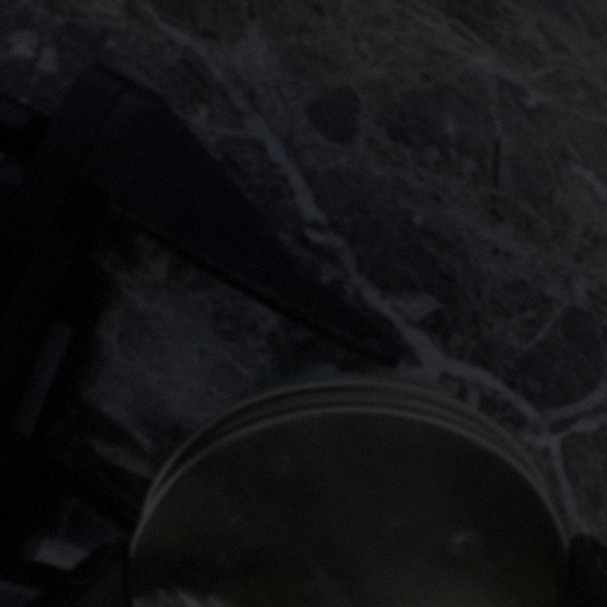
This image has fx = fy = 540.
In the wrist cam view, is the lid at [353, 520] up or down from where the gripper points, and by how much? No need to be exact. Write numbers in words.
up: two centimetres
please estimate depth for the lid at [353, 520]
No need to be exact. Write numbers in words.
eight centimetres
